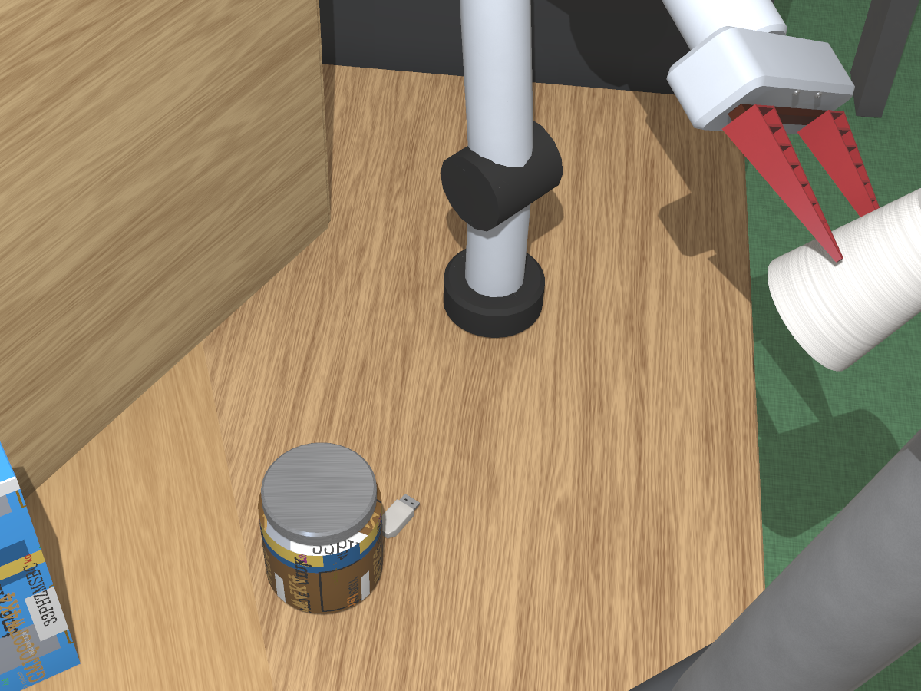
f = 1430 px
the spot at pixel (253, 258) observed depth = 1.216 m.
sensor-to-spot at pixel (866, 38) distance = 2.568 m.
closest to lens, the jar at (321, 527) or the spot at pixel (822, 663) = The spot at pixel (822, 663).
